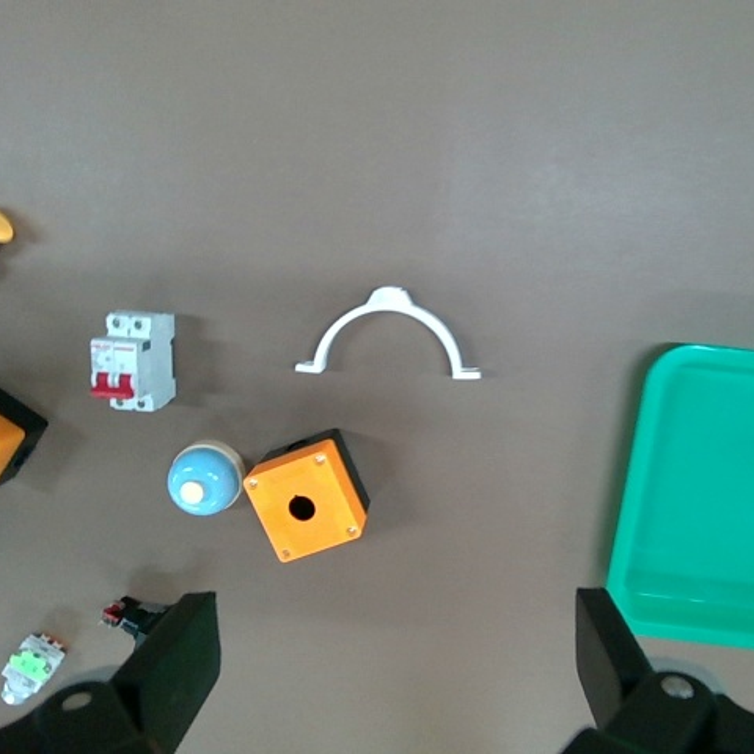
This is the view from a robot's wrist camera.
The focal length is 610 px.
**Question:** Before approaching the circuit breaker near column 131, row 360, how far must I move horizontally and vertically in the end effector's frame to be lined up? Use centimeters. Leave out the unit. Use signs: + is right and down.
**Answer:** -21.8, -4.0

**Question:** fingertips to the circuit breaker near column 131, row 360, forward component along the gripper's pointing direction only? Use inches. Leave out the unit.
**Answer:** 11.9

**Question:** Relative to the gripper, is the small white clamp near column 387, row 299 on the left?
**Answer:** Yes.

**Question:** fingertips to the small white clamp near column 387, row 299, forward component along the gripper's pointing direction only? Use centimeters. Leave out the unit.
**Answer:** 34.0

